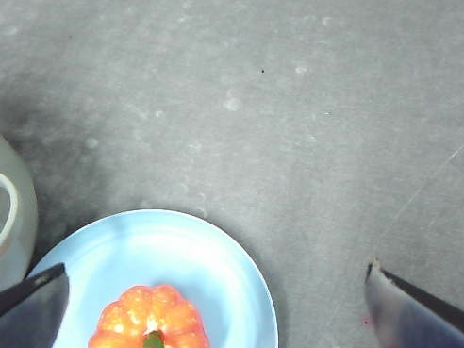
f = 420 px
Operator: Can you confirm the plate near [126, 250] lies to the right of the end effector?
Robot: No
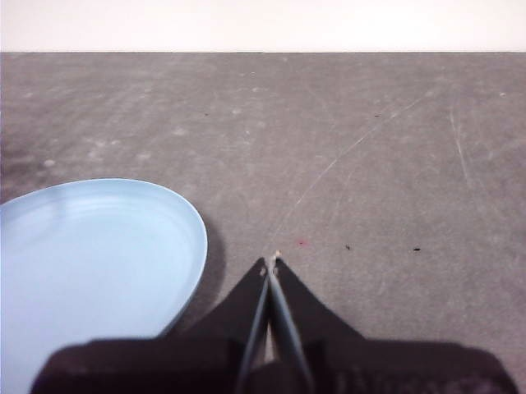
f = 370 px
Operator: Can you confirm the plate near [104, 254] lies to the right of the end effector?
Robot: No
